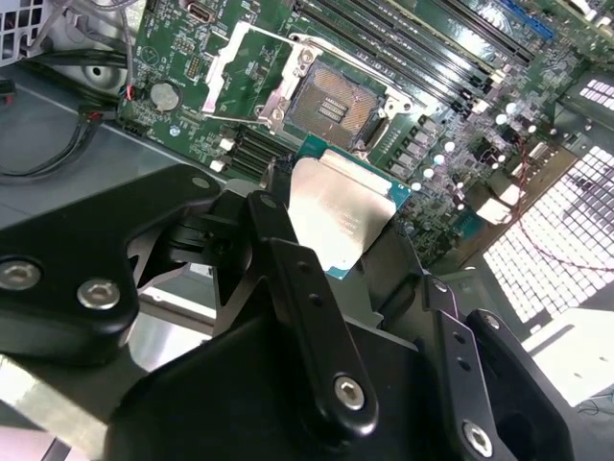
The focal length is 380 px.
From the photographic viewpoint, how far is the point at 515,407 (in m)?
0.095

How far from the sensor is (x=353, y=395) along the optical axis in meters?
0.064

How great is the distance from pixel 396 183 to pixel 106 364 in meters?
0.115

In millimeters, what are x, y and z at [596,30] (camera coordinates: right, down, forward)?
(151, -102, 196)

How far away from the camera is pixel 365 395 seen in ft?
0.212

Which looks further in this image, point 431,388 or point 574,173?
point 574,173

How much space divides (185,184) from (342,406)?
0.230 feet

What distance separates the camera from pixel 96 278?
66 mm

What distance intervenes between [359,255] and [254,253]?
0.076 m

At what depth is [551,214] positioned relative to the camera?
27.1 cm

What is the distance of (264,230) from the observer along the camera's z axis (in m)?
0.099

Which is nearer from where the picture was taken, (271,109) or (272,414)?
(272,414)

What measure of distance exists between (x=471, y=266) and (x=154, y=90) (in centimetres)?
28.6

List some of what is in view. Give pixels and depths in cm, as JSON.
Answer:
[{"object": "silvery frame cpu cover", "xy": [220, 59], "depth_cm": 21.7}]

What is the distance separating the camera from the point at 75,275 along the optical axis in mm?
64

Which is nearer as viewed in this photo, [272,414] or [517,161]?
[272,414]

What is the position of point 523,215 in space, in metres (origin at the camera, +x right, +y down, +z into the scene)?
(0.170, -0.009, 0.294)

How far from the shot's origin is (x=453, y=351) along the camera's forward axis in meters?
0.088
